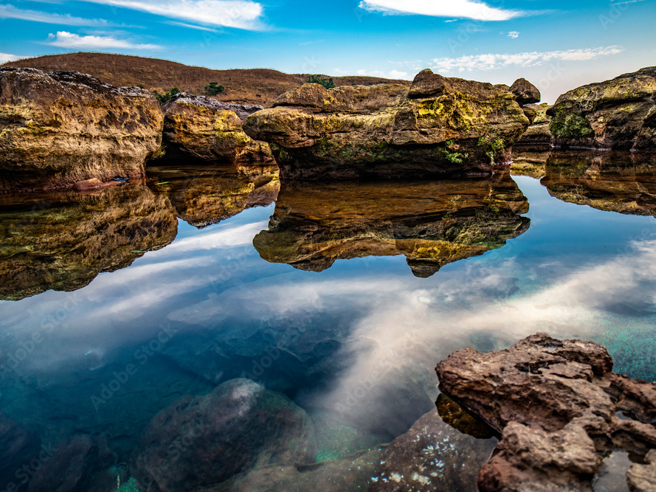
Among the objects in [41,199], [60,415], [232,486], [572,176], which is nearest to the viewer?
[232,486]

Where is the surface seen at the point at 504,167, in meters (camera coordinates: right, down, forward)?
(5.34, -2.39, 11.75)

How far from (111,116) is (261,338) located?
10.5 metres

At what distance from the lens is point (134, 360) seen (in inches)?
98.4

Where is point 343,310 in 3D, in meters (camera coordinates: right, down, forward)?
(0.12, 0.51, 3.03)

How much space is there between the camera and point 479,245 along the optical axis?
4395 millimetres

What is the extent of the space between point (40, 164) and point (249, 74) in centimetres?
7518

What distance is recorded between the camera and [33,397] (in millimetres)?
2165

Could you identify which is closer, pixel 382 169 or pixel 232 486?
pixel 232 486

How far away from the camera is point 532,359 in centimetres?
205

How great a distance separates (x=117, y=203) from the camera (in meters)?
7.66

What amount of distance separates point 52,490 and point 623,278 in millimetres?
4236

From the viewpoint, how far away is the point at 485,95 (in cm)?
1027

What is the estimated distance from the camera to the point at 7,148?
8.07 metres

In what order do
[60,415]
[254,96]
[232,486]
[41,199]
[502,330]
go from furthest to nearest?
[254,96] → [41,199] → [502,330] → [60,415] → [232,486]

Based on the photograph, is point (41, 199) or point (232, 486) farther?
point (41, 199)

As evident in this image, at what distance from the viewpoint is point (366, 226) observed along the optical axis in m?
5.21

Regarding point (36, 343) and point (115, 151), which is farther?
point (115, 151)

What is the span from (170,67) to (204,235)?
76.0 metres

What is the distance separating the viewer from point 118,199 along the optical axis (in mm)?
8206

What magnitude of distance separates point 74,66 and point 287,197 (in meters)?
69.0

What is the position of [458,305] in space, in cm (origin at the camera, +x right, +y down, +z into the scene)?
(100, 46, 298)

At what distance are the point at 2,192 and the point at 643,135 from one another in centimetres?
2067
